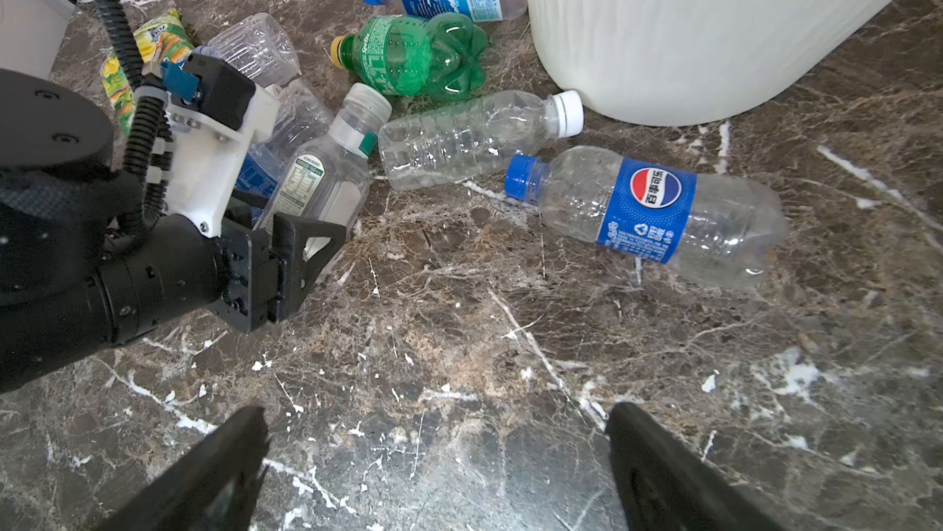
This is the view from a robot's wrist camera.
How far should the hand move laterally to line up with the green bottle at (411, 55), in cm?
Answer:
1.7 cm left
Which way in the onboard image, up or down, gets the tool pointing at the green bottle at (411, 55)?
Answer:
up
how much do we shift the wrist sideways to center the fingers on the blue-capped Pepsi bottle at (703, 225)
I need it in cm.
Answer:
15.0 cm right
